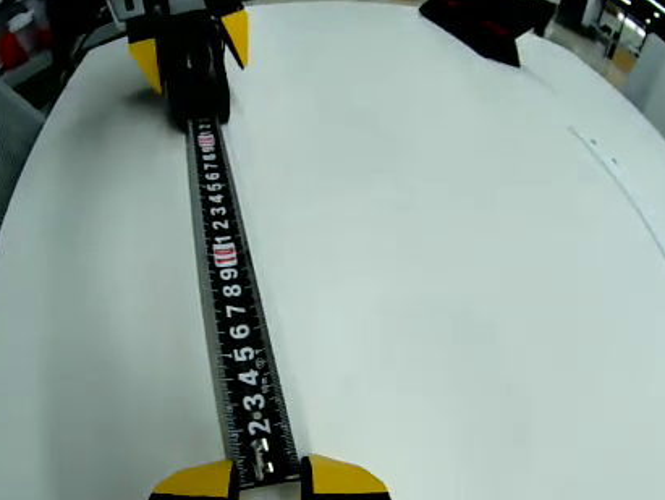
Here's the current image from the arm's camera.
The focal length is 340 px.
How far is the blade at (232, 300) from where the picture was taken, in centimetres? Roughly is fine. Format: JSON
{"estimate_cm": 14}
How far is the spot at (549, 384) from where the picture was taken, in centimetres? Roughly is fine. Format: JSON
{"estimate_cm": 14}
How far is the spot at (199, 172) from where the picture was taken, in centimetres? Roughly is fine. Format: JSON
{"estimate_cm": 19}
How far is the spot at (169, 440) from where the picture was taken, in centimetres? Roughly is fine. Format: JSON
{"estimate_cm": 11}
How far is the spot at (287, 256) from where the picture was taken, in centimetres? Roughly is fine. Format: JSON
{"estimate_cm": 17}
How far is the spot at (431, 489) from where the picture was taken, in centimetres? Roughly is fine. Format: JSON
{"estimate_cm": 11}
